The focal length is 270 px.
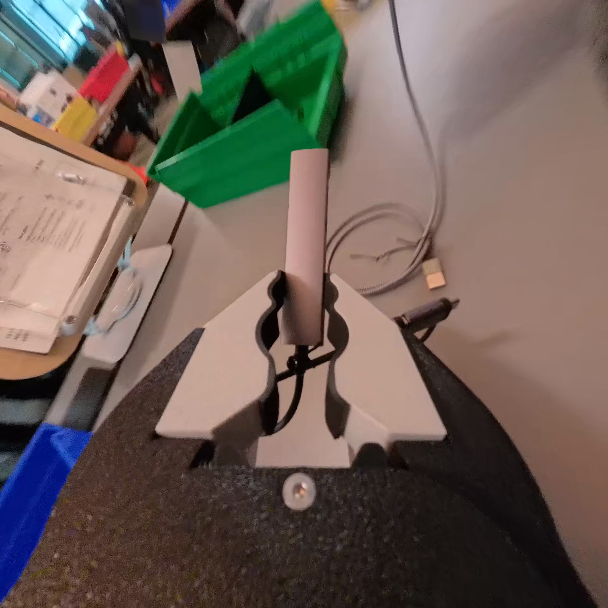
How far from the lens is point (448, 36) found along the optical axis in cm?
35.2

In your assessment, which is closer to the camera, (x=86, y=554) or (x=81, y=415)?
(x=86, y=554)

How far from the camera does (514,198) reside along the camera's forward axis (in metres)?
0.23

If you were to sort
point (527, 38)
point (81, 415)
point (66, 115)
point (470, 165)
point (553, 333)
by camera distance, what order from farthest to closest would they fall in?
point (66, 115), point (81, 415), point (527, 38), point (470, 165), point (553, 333)

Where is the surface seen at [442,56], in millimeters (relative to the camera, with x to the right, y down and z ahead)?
(172, -308, 343)

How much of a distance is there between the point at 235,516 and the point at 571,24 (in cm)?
46.2

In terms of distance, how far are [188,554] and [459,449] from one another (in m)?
0.06

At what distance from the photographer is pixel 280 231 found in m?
0.37

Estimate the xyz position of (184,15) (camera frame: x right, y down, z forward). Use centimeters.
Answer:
(-109.2, -262.8, 249.1)

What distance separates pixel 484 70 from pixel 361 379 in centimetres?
39.5

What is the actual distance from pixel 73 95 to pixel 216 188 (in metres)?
2.35

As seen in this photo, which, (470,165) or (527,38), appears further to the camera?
(527,38)

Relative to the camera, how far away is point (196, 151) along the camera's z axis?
1.204ft

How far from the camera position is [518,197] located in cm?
22.6

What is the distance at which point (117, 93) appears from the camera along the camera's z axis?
5.371 ft

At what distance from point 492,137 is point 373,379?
302mm

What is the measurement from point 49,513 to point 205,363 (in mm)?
351

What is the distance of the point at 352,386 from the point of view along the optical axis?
0.07m

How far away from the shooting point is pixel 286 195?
395mm

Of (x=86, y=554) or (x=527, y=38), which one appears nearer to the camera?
(x=86, y=554)

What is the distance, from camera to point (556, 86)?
0.25 meters

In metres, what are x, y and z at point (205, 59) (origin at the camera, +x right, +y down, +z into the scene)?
(-0.256, -0.635, 0.709)

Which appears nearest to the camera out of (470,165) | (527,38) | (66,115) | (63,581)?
(63,581)
